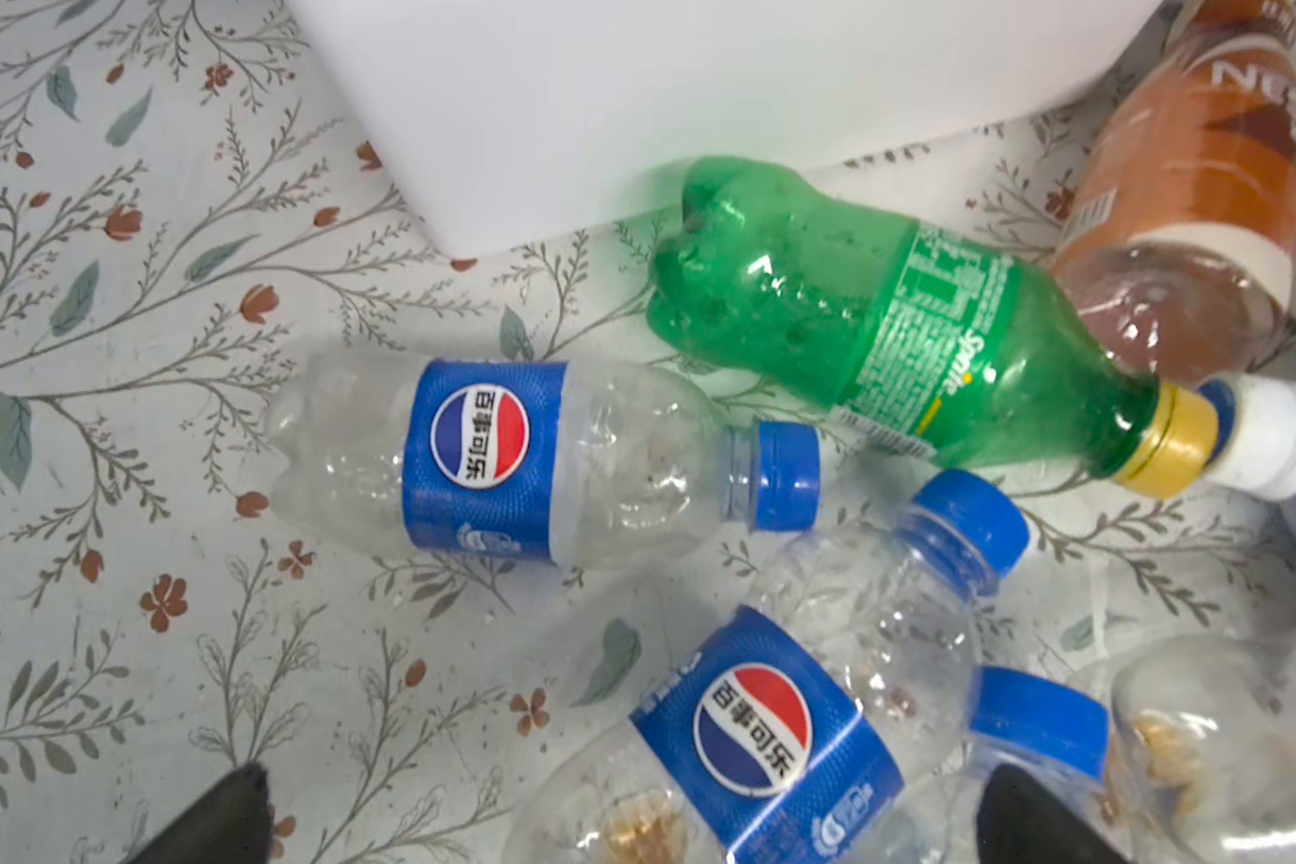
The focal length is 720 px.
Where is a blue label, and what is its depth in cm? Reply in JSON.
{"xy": [763, 739], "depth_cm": 16.1}
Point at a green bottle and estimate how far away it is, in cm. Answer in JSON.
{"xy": [905, 327], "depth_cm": 19.1}
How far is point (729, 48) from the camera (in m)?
0.204
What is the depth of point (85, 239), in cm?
29.1
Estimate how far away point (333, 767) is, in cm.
21.9
